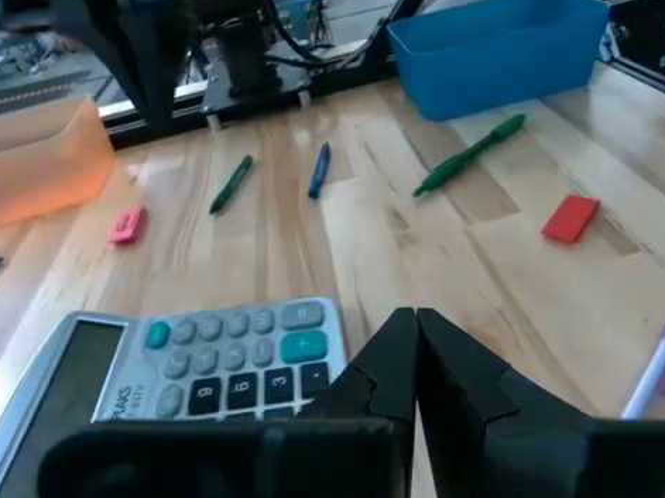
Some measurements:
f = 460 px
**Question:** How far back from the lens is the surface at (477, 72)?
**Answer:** About 40.1 centimeters.

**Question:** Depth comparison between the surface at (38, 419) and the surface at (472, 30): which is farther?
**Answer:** The surface at (472, 30).

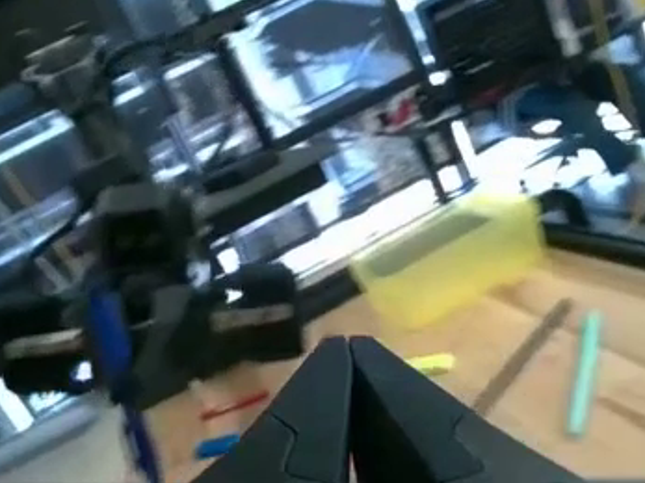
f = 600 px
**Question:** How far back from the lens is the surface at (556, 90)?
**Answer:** About 322.1 centimeters.

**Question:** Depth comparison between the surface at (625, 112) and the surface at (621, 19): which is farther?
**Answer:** The surface at (625, 112).

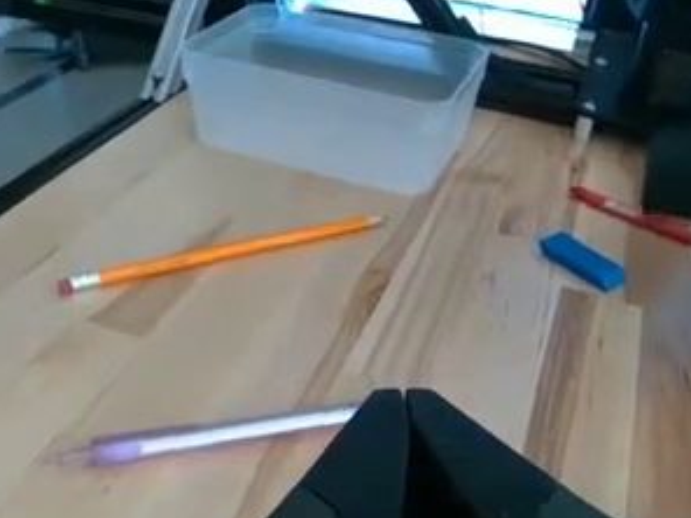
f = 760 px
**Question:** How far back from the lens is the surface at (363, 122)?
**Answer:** About 47.0 centimeters.

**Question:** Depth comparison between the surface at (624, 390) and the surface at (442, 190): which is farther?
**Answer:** The surface at (442, 190).

